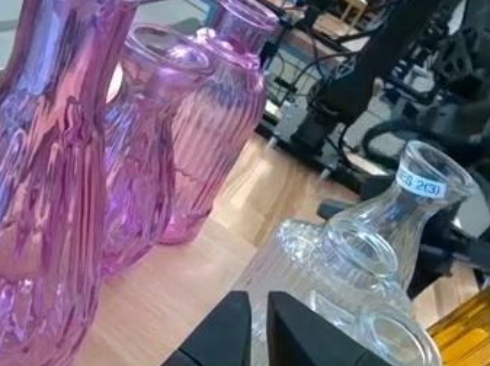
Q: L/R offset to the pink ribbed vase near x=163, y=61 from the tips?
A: left: 3.1cm
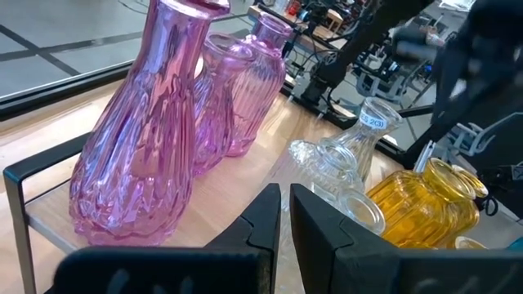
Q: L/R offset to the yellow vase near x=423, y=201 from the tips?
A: right: 10.5cm
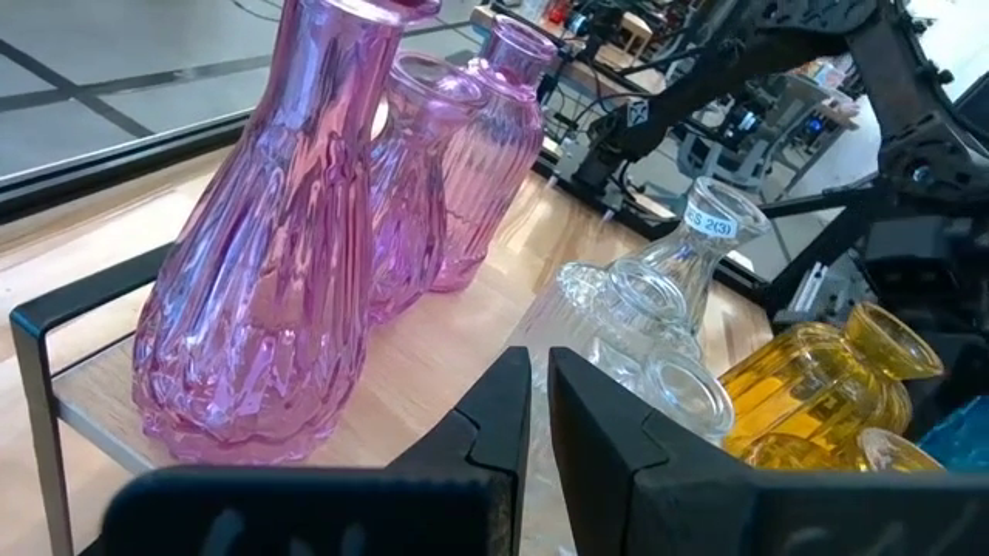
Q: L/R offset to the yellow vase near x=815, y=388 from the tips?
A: right: 11.4cm
